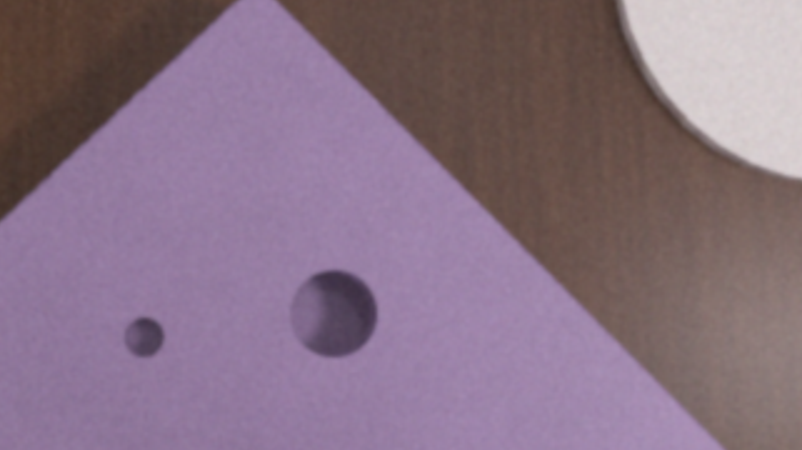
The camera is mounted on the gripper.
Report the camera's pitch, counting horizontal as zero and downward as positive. 80 degrees
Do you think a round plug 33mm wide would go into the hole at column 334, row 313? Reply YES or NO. NO
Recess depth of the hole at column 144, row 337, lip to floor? 6mm
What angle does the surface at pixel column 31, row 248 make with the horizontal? 0 degrees
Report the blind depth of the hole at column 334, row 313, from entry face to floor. 12mm
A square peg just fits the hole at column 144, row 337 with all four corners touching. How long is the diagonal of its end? 7mm
